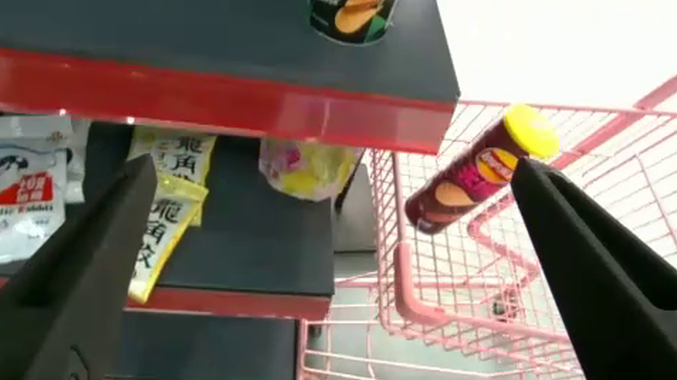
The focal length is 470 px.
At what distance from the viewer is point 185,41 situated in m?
0.296

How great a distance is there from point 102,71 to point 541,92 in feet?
6.569

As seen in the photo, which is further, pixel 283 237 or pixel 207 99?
pixel 283 237

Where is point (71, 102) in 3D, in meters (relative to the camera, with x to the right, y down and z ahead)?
(-0.173, -0.056, 0.286)

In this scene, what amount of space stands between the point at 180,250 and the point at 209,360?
40.4 cm

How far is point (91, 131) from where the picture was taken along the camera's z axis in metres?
0.721

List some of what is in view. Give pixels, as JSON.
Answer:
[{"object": "pink wire cart", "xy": [640, 116]}]

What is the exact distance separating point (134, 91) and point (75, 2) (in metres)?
0.080

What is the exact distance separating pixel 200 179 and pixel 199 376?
0.468 meters

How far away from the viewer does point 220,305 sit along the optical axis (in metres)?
0.649

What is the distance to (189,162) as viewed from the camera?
710mm

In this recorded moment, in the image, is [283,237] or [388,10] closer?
[388,10]

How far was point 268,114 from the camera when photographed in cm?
30.8

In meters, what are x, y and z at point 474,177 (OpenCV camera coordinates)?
(0.156, -0.013, 0.560)

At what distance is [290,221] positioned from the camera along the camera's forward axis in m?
0.718

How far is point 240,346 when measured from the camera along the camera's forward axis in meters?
0.976

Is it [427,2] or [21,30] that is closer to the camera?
[21,30]

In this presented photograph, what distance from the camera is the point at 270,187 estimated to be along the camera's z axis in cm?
74.2
